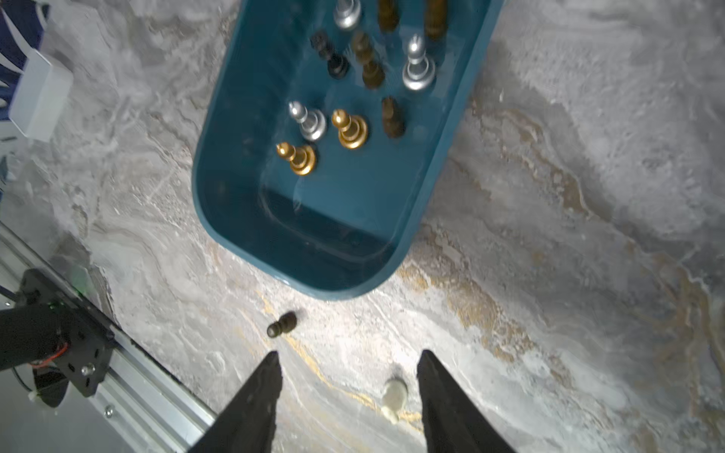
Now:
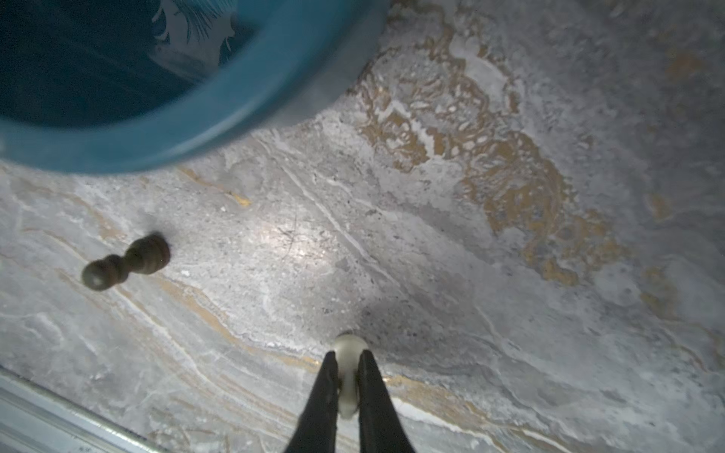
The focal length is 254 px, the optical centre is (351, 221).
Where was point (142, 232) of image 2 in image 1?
[284, 310]
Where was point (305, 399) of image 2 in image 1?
[361, 425]
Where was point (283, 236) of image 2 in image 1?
[356, 319]
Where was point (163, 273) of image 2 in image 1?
[291, 333]
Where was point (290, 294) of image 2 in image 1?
[357, 353]
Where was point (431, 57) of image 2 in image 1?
[427, 243]
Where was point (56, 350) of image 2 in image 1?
[219, 376]
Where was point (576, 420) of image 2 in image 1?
out of view
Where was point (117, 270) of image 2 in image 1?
[279, 329]
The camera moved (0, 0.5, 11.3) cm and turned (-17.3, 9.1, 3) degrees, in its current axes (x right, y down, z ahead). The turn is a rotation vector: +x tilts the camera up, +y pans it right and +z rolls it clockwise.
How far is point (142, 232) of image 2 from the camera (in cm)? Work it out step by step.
In image 1: (284, 310)
Lens distortion: small
With the camera's turn undone = (284, 310) rotated by (17.3, -9.1, -3) degrees = (247, 237)
Parallax in x = 247 - 142 = 105 px
Pixels from centre = 247 - 351 = -104 px
Depth = (focal length * move right - pixels from centre * move ahead) / parallax = (254 * 0 - (-104) * 11.3) / 105 = (0 - (-1175.2)) / 105 = 1175.2 / 105 = 11.2 cm
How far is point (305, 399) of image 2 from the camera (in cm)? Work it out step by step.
In image 1: (361, 425)
Lens distortion: small, but non-square pixels can throw off triangulation
Depth by eye ~ 12.2 cm
